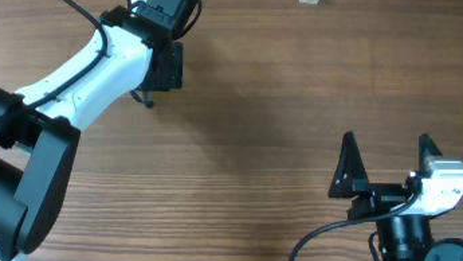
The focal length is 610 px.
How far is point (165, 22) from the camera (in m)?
0.73
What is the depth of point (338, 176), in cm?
73.7
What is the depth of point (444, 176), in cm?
71.2
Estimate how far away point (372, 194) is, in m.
0.68
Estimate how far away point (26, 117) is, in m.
0.53
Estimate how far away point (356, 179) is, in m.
0.68
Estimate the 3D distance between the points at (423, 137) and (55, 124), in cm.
48.0
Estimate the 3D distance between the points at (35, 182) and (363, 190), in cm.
38.4
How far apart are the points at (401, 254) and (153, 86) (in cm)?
38.0
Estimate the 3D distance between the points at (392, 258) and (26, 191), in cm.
42.1
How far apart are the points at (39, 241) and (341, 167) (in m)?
0.38
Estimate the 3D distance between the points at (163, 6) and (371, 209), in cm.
33.4
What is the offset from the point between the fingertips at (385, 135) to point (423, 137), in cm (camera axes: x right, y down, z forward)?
4.7, 0.3, 0.3
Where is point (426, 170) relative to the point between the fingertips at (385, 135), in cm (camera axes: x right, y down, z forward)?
5.0, 4.3, 0.3
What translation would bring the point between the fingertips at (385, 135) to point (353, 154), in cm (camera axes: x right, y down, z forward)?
-5.2, 2.1, -3.9
